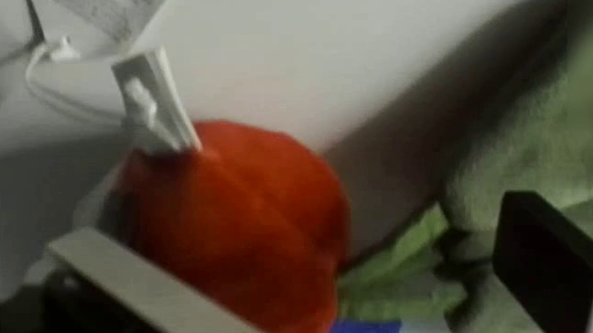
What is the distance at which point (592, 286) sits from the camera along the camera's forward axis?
0.137 metres

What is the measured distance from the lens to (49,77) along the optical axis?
211mm

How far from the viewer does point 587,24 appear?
0.202 meters

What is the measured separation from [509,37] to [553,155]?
0.147 feet

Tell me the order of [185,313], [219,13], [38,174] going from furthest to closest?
[38,174] > [219,13] > [185,313]

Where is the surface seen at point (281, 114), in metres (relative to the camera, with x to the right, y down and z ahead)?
(-0.005, -0.017, 0.225)

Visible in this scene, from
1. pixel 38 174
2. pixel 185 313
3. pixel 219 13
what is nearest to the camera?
pixel 185 313

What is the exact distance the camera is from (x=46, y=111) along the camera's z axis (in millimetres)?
220

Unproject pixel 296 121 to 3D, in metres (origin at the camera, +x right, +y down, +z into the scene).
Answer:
(0.000, -0.015, 0.227)

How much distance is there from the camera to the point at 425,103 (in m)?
0.224

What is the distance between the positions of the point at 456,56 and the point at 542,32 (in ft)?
0.081

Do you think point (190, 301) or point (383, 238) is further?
point (383, 238)

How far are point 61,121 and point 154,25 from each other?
52mm

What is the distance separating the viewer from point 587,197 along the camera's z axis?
240mm

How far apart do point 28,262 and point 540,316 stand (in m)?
0.195

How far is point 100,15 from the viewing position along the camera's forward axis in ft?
0.648

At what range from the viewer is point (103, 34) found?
7.94 inches

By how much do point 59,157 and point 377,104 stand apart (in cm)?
11.2

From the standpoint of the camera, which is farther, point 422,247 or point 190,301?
point 422,247

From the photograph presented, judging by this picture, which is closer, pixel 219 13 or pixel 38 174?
pixel 219 13

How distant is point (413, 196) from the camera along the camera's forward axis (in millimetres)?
251

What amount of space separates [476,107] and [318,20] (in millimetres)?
61

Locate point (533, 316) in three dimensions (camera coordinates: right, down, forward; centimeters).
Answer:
(5.0, 3.2, 15.8)
